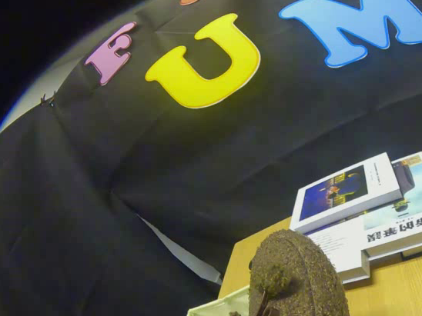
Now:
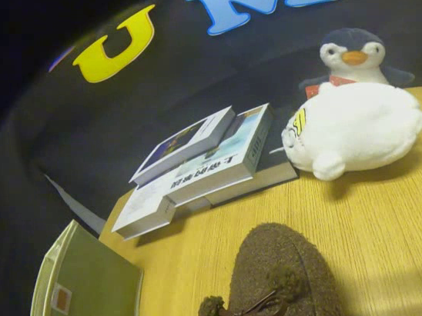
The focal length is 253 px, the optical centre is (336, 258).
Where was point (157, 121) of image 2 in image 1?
[278, 163]
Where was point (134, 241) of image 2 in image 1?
hidden
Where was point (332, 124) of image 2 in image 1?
out of view
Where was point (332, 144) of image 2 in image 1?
out of view
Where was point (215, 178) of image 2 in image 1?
out of view
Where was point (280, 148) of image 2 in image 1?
out of view
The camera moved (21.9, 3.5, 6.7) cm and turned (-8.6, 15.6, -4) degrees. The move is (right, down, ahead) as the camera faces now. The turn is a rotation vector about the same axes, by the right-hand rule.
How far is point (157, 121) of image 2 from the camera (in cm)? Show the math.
In image 1: (278, 163)
Lens distortion: too large to triangulate
Depth ~ 49.4 cm
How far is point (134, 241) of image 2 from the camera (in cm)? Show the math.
In image 1: hidden, so can't triangulate
Depth ~ 41.6 cm
